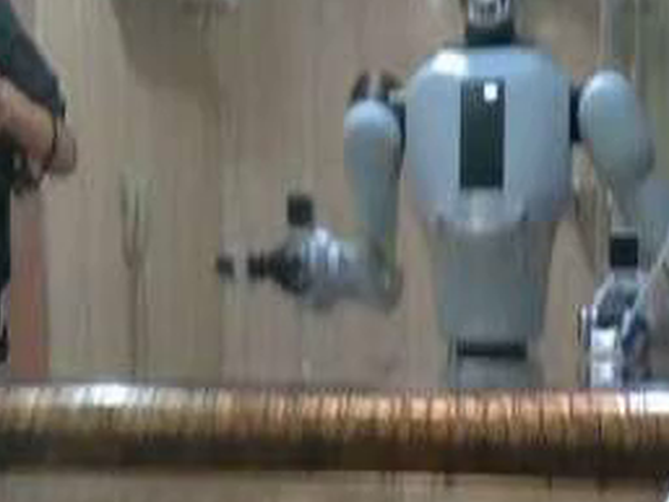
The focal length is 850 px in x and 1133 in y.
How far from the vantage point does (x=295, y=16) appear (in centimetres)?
298.6

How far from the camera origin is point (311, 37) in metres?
2.968

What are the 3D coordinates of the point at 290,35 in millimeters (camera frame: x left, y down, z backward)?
(131, -533, -2989)

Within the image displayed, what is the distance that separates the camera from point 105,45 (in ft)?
8.354

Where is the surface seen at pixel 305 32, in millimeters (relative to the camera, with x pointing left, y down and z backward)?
(79, -539, -2975)

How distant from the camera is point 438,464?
680mm

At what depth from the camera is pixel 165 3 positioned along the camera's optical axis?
2.790 m

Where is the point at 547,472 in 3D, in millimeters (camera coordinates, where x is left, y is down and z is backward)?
(-169, 133, -654)

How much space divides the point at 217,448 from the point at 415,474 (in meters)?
0.168

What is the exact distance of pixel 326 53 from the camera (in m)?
2.951

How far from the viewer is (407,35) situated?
2827mm

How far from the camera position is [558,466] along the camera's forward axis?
64.9 cm

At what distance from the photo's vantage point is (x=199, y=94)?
2.946 meters
